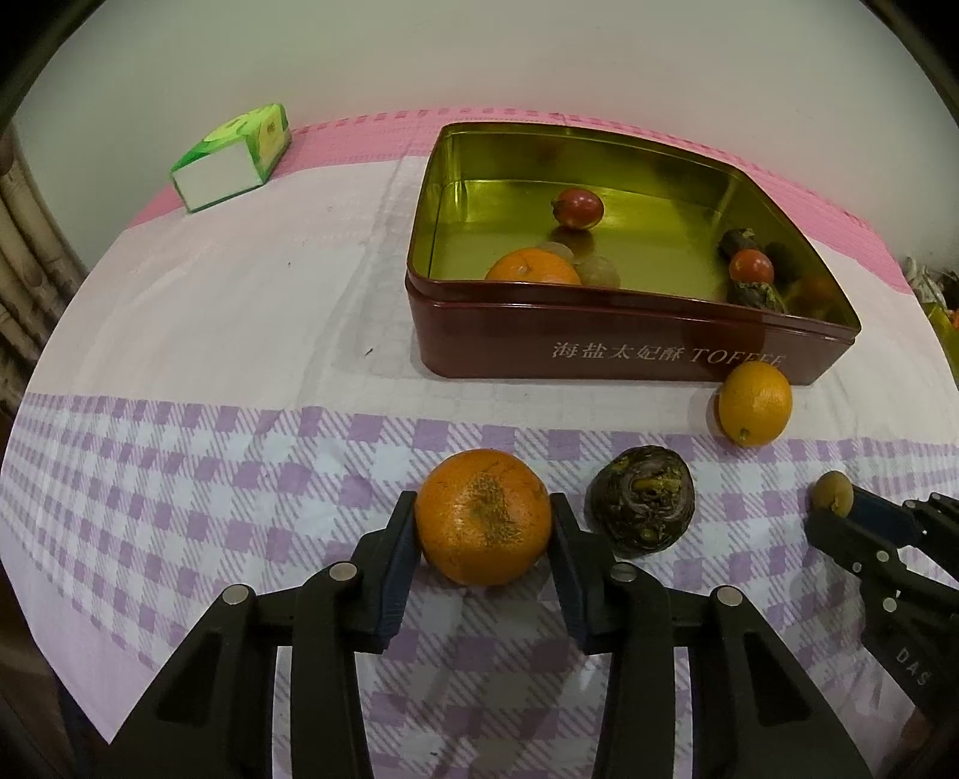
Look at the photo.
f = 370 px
(1) If the dark wrinkled fruit near x=642, y=508 were nudged slightly to the right from the camera's view, would the dark wrinkled fruit near x=642, y=508 and the orange tangerine near x=483, y=517 end up closer together or further apart?
Solution: further apart
(2) An instruction says 'move ___ from the orange tangerine near x=483, y=517 to reach the dark wrinkled fruit near x=642, y=508' in the camera's view. Which word would make it wrong, left or right?
Solution: left
